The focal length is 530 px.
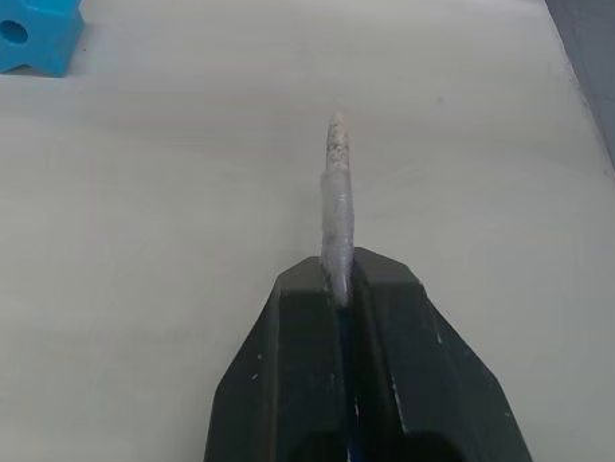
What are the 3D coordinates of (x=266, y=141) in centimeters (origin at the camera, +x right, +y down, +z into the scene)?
(-1.2, -2.5, 14.9)

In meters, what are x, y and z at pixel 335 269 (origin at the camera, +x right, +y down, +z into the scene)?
(0.004, 0.006, 0.087)

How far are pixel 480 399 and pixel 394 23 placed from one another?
0.558ft

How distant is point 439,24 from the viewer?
207 mm

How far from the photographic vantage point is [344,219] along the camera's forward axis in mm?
99

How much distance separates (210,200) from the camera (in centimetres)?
13.3

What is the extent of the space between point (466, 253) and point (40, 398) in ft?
0.33

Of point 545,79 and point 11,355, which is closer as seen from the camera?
point 11,355

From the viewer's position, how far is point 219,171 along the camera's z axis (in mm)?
140

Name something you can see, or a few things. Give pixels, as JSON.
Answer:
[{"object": "lace", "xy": [335, 190]}]

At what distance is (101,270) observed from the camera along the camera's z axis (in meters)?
0.12

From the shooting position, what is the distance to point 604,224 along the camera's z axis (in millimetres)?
149

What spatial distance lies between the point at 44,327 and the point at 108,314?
0.01m

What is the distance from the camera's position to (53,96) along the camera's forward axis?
15.2cm

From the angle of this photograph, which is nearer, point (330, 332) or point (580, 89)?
point (330, 332)

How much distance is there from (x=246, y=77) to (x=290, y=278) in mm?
103

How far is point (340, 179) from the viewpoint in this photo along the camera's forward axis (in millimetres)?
111

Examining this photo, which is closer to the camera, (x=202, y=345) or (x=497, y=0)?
(x=202, y=345)
